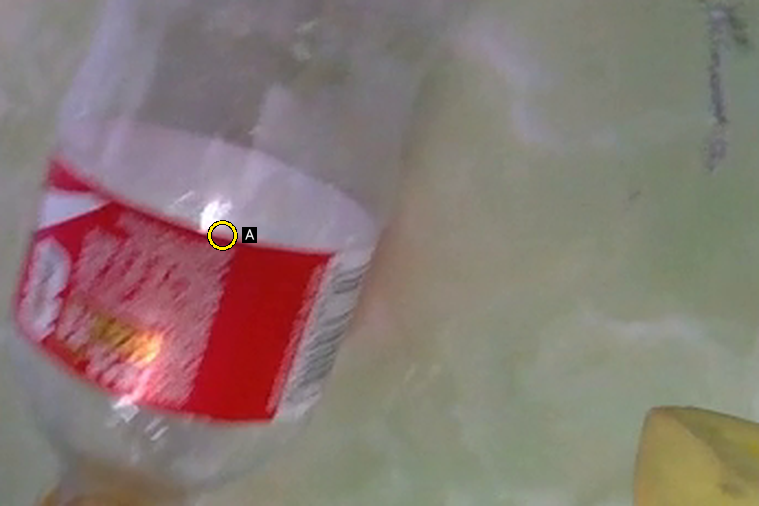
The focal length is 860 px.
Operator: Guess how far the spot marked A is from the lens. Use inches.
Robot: about 5.1 inches
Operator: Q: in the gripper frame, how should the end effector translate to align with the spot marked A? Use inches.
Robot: left: 0.4 inches; up: 0.1 inches
